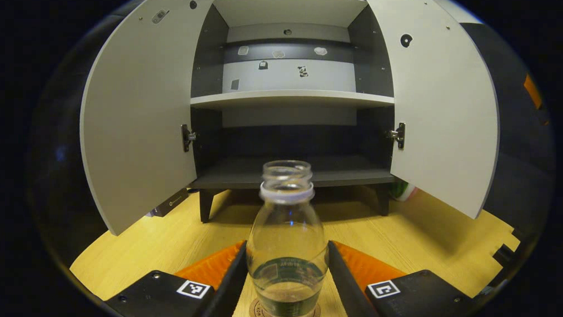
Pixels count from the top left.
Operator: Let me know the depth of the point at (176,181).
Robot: About 28.1 centimetres.
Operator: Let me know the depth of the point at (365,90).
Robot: About 50.6 centimetres.
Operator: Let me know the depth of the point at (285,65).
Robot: About 55.9 centimetres.
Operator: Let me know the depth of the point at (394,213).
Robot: About 39.8 centimetres.
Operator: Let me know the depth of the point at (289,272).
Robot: About 9.1 centimetres.
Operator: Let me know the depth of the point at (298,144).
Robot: About 59.0 centimetres.
